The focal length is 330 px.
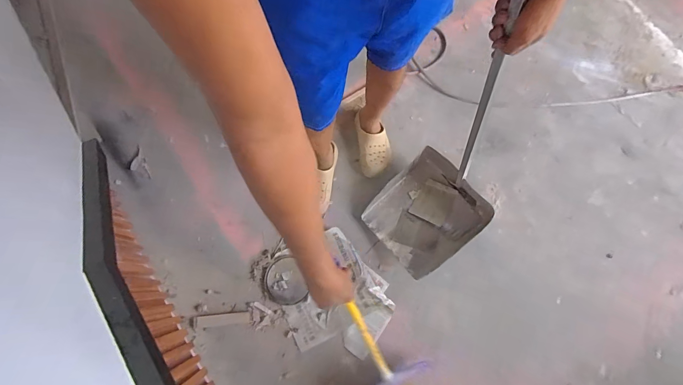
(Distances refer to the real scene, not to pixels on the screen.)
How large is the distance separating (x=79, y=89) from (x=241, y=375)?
1.219 m

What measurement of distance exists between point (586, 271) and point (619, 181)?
0.407m

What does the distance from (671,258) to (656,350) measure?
1.107 feet

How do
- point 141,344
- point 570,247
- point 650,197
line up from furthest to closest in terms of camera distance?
1. point 650,197
2. point 570,247
3. point 141,344

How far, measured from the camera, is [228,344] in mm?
1026

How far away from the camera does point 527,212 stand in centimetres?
122.5

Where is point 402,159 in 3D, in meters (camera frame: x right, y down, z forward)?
(0.239, -0.130, 1.321)

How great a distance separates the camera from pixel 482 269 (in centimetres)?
118.1

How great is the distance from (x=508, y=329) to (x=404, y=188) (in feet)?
1.917

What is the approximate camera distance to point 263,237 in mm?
1131

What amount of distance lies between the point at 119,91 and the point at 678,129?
235.2cm

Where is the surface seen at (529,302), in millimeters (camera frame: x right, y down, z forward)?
(649, 381, 1157)

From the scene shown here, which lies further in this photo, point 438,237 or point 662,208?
point 662,208

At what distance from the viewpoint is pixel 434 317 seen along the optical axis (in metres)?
1.134

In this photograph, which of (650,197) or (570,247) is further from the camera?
(650,197)

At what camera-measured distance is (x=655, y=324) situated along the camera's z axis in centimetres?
117.3

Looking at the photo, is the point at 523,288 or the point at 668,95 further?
the point at 668,95

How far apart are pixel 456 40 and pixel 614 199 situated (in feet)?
2.979

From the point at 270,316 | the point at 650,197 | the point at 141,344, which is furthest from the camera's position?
the point at 650,197

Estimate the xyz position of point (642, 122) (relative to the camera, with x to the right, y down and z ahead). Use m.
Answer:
(1.252, -0.290, 1.394)

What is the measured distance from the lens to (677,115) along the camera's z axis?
1400 mm

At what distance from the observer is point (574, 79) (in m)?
1.427

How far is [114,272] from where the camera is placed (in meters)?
0.739
